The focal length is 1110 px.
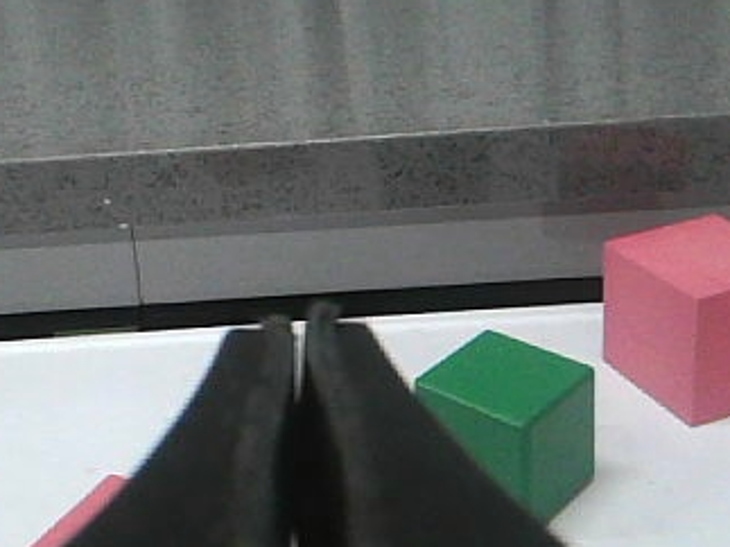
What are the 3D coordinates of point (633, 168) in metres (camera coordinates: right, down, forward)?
(0.129, -0.051, 0.540)

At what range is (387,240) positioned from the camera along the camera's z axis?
570mm

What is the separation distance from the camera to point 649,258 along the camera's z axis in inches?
19.10

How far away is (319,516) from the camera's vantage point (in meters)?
0.101

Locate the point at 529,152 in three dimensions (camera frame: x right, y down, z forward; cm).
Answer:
(7.9, -5.8, 53.7)

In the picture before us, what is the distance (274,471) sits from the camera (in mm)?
94

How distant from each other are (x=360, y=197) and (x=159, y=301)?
123mm

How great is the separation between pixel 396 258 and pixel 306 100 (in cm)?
10.0

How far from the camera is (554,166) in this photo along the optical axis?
1.771 ft

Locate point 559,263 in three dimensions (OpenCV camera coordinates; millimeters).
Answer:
(98, -6, 571)

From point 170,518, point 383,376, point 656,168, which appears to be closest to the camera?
point 170,518

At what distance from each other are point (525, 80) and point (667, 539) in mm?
269

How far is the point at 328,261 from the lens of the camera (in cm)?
57.5

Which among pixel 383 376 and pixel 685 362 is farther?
pixel 685 362

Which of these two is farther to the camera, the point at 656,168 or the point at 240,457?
the point at 656,168

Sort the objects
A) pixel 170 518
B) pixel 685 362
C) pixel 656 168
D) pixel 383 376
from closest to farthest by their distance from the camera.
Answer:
pixel 170 518, pixel 383 376, pixel 685 362, pixel 656 168

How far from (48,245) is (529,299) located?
24.9 cm

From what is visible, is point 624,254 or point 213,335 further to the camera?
point 213,335

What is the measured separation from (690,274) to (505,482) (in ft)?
0.409

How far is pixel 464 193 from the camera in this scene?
21.56 inches

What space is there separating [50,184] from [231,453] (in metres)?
0.474

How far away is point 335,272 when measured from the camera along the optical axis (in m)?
0.579

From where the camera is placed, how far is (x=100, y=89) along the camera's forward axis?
2.107ft
